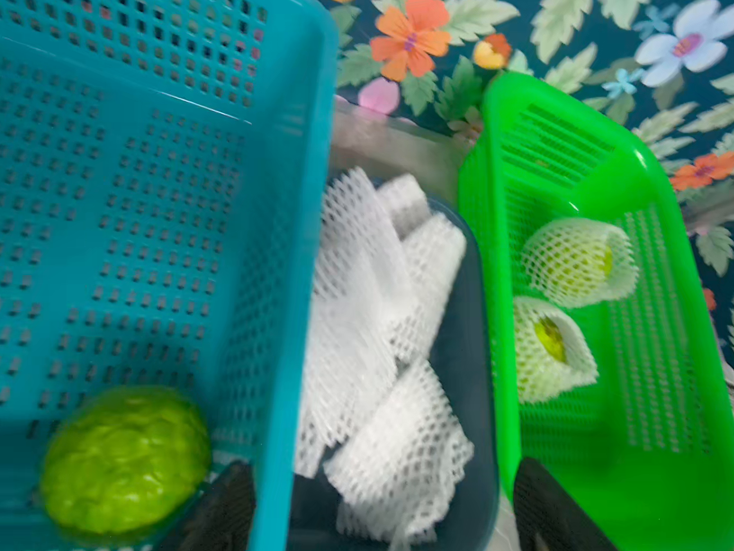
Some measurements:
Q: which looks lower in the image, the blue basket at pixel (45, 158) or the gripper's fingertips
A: the gripper's fingertips
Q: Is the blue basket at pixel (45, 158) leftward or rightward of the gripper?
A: left
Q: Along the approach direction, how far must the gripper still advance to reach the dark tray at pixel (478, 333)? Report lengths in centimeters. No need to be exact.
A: 17
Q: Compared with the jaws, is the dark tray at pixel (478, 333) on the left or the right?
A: right
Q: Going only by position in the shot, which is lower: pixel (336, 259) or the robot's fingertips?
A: the robot's fingertips
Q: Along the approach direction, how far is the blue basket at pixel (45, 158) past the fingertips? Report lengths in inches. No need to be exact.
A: 7
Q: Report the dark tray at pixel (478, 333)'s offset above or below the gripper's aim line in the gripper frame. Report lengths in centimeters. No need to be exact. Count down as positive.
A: 8
